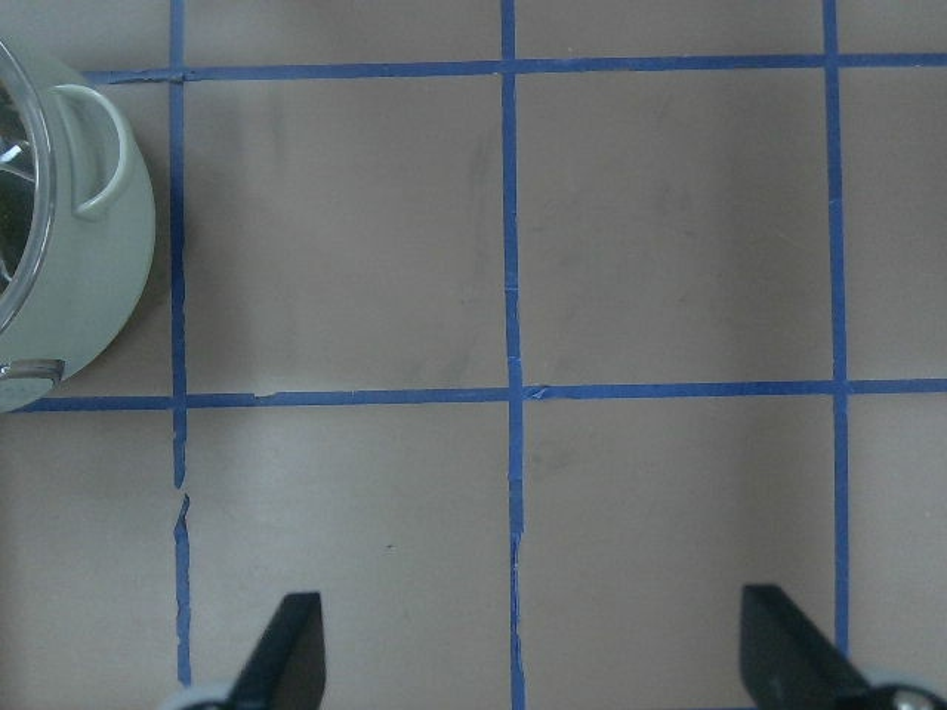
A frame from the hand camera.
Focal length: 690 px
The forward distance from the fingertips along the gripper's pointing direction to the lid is 8.6 inches.
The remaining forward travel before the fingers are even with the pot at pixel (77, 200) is 9.1 inches.
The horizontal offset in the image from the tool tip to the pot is 9.3 inches left.
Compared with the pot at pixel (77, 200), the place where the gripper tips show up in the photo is lower.
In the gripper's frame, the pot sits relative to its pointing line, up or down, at 4.8 inches up.
